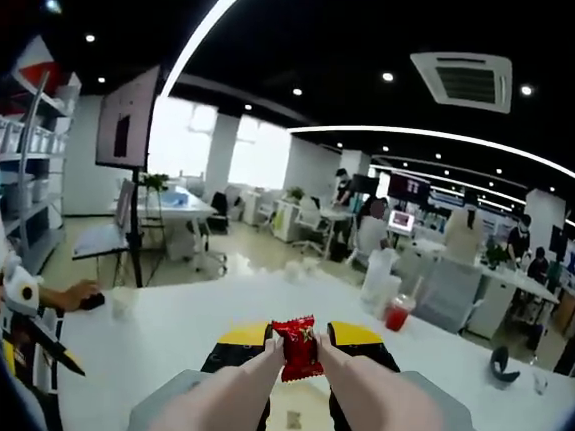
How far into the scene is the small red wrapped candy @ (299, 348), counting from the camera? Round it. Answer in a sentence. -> In this image, the depth of the small red wrapped candy @ (299, 348) is roughly 0.1 m.
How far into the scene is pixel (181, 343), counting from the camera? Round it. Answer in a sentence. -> In this image, the depth of pixel (181, 343) is roughly 0.4 m.
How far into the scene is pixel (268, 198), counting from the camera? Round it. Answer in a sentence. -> In this image, the depth of pixel (268, 198) is roughly 4.9 m.
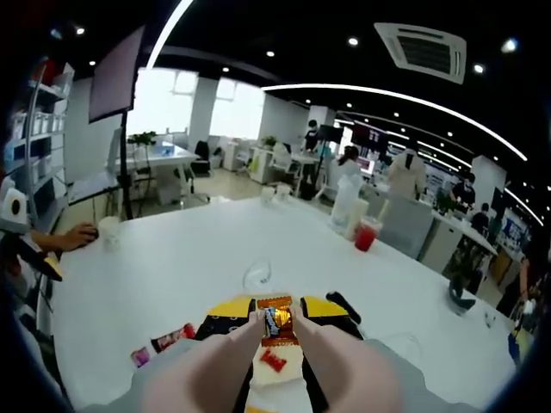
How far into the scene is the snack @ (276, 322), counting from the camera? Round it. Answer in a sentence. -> In this image, the depth of the snack @ (276, 322) is roughly 0.1 m.
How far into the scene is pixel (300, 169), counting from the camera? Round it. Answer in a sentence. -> In this image, the depth of pixel (300, 169) is roughly 3.6 m.
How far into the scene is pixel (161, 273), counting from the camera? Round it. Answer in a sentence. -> In this image, the depth of pixel (161, 273) is roughly 0.4 m.
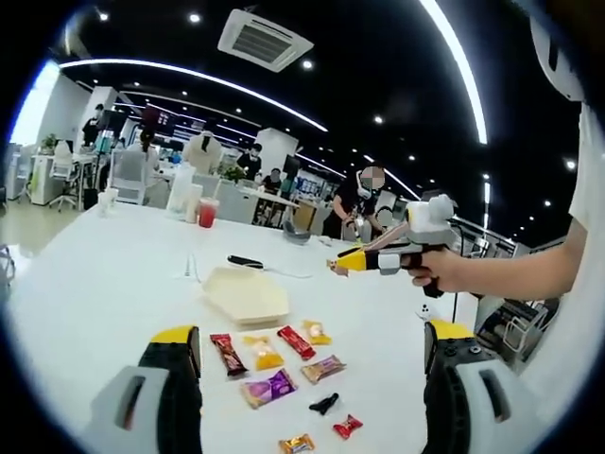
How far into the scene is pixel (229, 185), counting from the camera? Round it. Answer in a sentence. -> In this image, the depth of pixel (229, 185) is roughly 1.8 m.
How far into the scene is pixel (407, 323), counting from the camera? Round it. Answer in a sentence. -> In this image, the depth of pixel (407, 323) is roughly 0.6 m.
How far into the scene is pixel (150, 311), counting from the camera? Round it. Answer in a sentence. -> In this image, the depth of pixel (150, 311) is roughly 0.3 m.
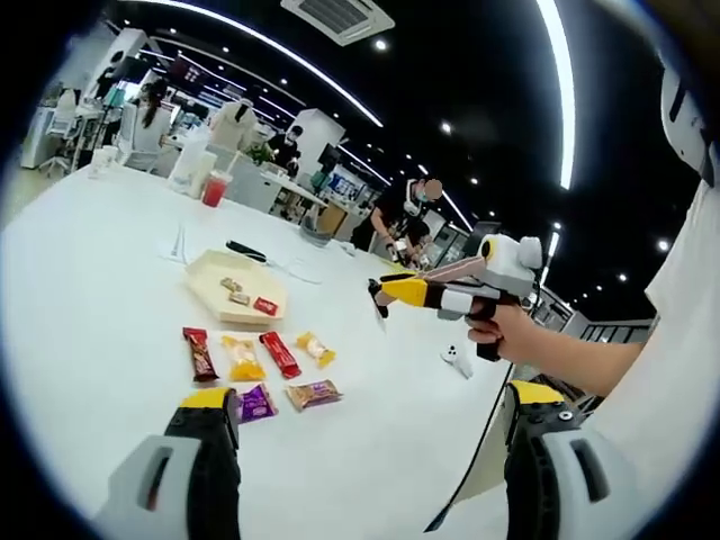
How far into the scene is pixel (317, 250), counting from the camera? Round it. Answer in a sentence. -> In this image, the depth of pixel (317, 250) is roughly 1.0 m.
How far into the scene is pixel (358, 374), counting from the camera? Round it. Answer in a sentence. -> In this image, the depth of pixel (358, 374) is roughly 0.4 m.
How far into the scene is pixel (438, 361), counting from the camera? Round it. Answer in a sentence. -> In this image, the depth of pixel (438, 361) is roughly 0.7 m.
